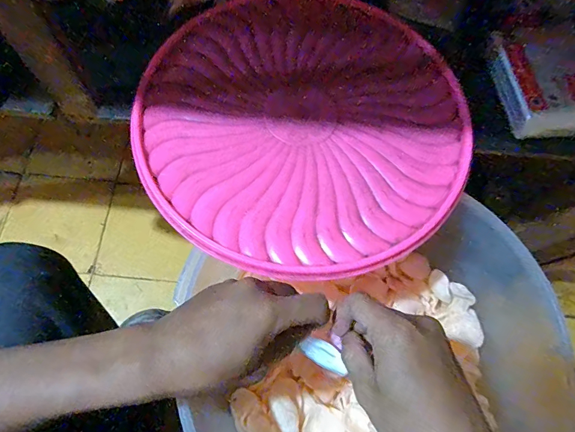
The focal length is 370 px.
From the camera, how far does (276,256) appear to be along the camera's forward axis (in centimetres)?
32.3

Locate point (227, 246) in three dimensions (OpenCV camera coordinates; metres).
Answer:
(-0.053, 0.027, 0.325)

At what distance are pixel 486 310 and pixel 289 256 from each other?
0.250 m

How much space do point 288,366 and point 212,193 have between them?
0.235 meters

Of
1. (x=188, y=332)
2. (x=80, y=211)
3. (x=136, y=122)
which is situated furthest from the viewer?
(x=80, y=211)

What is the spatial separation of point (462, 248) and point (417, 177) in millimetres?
144

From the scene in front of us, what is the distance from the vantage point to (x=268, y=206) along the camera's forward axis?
34.5cm

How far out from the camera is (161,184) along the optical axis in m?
0.340

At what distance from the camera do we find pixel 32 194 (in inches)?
29.24

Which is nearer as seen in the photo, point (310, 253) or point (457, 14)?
point (310, 253)

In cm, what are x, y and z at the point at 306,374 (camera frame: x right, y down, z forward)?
(2.2, 19.0, 45.3)

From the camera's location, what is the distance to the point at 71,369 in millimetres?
235

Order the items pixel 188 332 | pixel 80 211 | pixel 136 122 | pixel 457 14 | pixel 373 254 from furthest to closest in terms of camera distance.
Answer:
pixel 80 211
pixel 457 14
pixel 136 122
pixel 373 254
pixel 188 332

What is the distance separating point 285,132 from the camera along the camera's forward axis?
1.238 feet

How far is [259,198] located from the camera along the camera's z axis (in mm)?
348

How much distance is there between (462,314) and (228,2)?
0.445m

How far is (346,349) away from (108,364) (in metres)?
0.167

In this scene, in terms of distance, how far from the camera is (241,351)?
0.245 m

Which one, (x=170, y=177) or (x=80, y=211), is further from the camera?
(x=80, y=211)

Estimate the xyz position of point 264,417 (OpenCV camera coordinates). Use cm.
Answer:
(-2.6, 22.3, 41.7)

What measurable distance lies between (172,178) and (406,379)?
0.825 ft

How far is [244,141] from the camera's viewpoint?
37.3cm

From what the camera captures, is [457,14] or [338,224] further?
[457,14]
